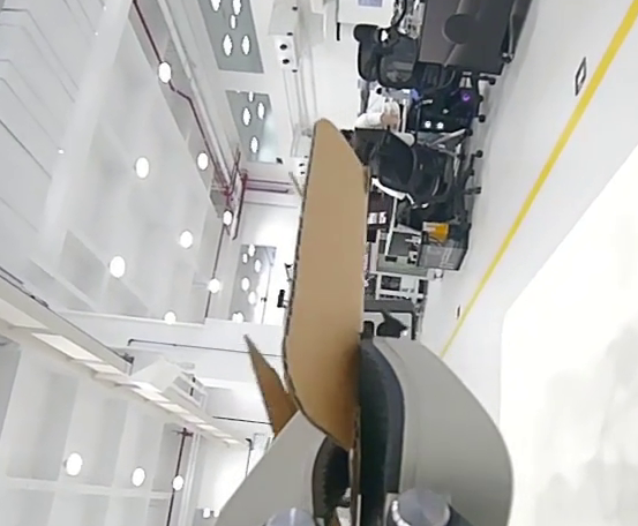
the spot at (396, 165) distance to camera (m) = 3.82
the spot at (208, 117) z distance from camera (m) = 7.82
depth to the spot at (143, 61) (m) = 6.53
